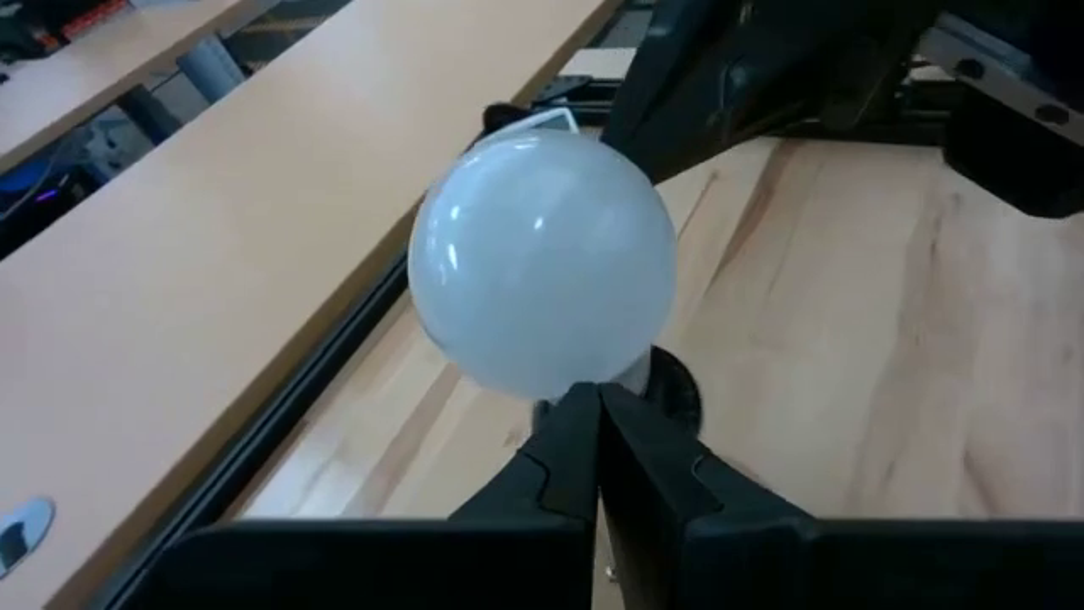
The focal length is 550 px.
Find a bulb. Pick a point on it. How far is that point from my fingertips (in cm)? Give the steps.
Where the fingertips would meet: at (597, 405), depth ≈ 11.0 cm
Bulb: at (539, 268), depth ≈ 11.7 cm
Forward = object depth - fingertip depth = 11.7 - 11.0 = 0.7 cm
Right of the fingertips ≈ -1.2 cm
Down from the fingertips ≈ -2.8 cm
Total distance = sqrt(forward^2 + right^2 + down^2) = sqrt(0.7^2 + (-1.2)^2 + (-2.8)^2) = 3.1 cm
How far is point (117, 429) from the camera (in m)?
0.55
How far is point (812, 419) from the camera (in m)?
0.36
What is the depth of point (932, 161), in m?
0.48
